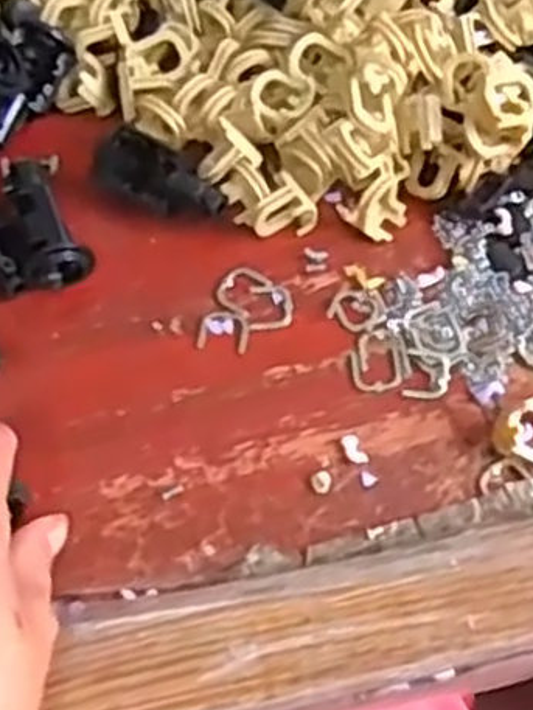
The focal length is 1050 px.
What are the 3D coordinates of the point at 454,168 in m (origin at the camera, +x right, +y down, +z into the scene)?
(0.076, -0.076, 0.420)

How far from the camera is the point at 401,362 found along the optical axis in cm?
39.8

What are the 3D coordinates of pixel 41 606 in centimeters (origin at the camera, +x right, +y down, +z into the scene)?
(-6.9, 7.8, 33.2)

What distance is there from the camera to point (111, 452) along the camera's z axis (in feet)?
1.288

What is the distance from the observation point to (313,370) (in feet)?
1.315

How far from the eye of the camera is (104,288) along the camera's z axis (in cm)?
41.9

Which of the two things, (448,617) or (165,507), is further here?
(165,507)

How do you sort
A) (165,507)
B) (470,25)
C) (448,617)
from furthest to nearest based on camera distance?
(470,25) → (165,507) → (448,617)

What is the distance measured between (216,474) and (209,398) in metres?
0.030

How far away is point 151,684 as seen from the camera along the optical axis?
1.128 ft

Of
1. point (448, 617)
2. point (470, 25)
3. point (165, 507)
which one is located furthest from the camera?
point (470, 25)

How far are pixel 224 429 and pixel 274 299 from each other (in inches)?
2.26

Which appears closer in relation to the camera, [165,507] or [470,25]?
[165,507]

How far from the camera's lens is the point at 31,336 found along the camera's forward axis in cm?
41.4

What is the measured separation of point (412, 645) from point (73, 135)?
0.829 feet

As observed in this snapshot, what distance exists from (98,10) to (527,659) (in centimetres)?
31.3

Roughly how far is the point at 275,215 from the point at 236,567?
0.139 m

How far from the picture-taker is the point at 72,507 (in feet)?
1.256

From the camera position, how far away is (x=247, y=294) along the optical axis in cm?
41.6

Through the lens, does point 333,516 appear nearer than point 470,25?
Yes

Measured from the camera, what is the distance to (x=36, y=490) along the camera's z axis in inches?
15.15

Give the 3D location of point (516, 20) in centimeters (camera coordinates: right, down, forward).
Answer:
(10.6, -14.2, 43.7)

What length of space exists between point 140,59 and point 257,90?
2.22 inches
